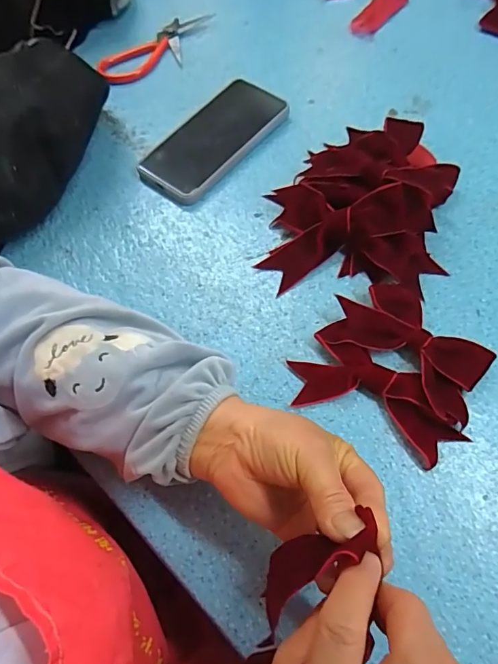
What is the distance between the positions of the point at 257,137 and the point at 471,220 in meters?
0.23

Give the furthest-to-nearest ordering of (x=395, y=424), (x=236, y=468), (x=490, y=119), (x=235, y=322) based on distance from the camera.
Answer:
1. (x=490, y=119)
2. (x=235, y=322)
3. (x=395, y=424)
4. (x=236, y=468)

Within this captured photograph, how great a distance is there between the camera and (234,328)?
1.309 ft

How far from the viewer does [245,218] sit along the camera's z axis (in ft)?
1.51

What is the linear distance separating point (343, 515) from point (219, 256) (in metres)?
0.28

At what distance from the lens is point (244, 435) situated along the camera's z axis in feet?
0.84

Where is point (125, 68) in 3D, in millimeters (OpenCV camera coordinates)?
(-140, -298, 583)

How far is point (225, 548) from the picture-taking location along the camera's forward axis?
0.31 m

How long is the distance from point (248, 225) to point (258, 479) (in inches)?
10.76

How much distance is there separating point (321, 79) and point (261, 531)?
1.611 feet

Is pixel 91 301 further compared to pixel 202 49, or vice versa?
pixel 202 49

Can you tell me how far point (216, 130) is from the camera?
0.51 m

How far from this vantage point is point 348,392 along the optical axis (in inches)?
13.80

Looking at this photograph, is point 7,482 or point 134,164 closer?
point 7,482

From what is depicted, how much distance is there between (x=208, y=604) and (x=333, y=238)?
1.034ft

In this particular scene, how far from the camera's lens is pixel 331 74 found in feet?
1.81

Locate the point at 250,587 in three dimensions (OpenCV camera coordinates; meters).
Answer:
(0.000, 0.179, 0.293)

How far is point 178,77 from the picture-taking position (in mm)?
571

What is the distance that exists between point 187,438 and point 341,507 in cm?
10.2

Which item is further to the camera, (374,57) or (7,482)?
(374,57)

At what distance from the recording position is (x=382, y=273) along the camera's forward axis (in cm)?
40.6

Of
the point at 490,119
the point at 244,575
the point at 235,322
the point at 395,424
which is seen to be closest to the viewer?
the point at 244,575

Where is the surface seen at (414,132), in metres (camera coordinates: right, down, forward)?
(0.162, -0.190, 0.458)
